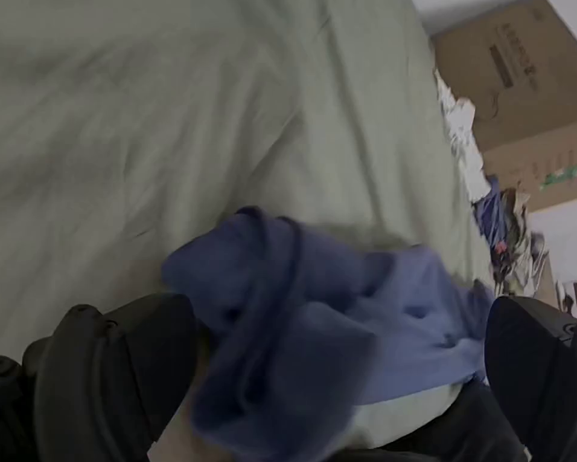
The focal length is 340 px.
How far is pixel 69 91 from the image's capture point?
11.2cm

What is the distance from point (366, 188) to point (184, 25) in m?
0.21

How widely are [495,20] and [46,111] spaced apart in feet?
4.39

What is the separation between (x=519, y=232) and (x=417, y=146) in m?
0.73

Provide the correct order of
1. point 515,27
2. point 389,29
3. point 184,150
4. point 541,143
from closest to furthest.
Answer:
1. point 184,150
2. point 389,29
3. point 541,143
4. point 515,27

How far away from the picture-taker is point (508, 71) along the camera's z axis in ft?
2.69

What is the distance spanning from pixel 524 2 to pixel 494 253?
929mm

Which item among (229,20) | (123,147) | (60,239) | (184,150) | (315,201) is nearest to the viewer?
(60,239)

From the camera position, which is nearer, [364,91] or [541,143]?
[364,91]

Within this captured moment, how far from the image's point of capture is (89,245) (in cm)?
11.8

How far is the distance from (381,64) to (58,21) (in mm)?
416

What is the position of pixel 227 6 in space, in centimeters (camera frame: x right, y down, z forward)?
(-4.5, -14.1, 18.8)

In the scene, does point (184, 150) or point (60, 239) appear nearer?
point (60, 239)

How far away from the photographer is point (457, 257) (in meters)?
0.55

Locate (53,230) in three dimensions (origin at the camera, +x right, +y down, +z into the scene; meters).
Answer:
(-0.084, 0.005, 0.107)

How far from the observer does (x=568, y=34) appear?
69.6 cm

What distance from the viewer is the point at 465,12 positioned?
960 millimetres

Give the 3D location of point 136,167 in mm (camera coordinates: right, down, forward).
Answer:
(-65, -23, 136)

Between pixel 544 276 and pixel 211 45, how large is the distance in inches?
78.01

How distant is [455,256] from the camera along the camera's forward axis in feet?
1.77

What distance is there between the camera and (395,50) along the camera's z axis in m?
0.50

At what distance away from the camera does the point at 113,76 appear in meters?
0.13

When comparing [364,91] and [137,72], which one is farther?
[364,91]
